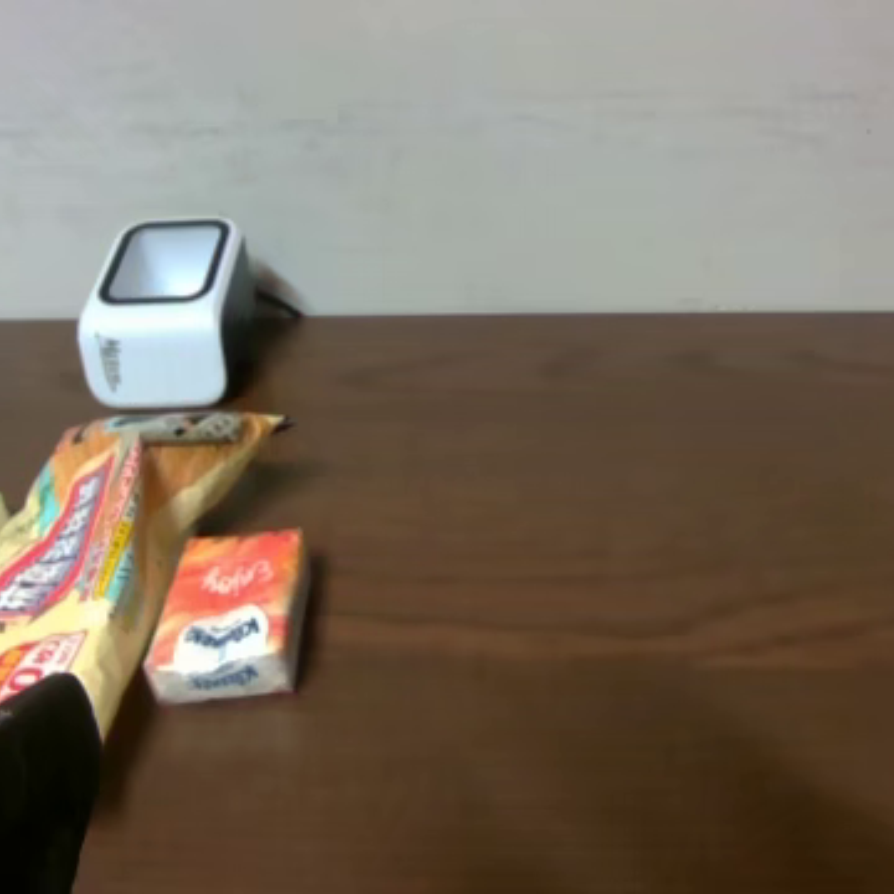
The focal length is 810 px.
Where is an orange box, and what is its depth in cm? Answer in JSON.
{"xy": [224, 649], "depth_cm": 29.3}
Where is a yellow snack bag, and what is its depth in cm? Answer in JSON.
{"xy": [53, 607], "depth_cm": 29.8}
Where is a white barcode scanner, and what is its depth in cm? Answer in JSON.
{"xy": [167, 311], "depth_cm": 48.1}
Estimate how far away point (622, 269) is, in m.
0.592
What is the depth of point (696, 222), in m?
0.571
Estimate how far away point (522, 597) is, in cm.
34.8
